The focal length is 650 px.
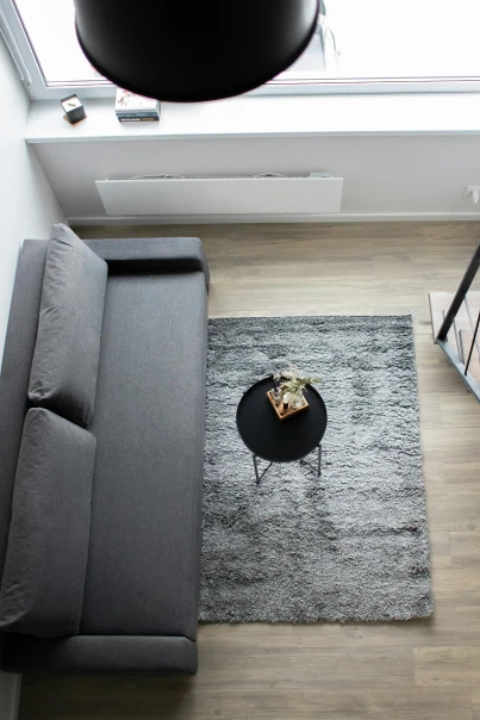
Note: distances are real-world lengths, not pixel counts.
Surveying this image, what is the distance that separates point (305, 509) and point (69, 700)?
4.54 ft

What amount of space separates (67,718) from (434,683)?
1.66 m

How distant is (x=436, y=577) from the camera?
3082 millimetres

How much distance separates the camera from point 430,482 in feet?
10.7

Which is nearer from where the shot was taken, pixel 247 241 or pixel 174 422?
pixel 174 422

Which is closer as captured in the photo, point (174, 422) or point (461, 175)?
point (174, 422)

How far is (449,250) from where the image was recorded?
3791 millimetres

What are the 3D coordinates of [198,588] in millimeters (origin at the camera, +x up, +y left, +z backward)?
(-997, 181, -2846)

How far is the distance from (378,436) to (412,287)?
3.07 ft

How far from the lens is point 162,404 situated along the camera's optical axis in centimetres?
302

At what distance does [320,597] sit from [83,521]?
117cm

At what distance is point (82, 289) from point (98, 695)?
6.08 ft

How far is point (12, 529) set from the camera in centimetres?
248

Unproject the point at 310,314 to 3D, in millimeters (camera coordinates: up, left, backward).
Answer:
(259, -398, -3659)

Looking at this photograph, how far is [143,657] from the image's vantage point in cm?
252

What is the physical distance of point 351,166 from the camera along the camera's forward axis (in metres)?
3.53

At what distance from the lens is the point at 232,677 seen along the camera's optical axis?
2.97 metres

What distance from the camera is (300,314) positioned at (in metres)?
3.66

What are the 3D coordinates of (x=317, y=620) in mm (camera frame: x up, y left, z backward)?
(-1216, -362, -3024)

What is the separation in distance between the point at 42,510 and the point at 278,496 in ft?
3.95

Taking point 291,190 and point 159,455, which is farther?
point 291,190
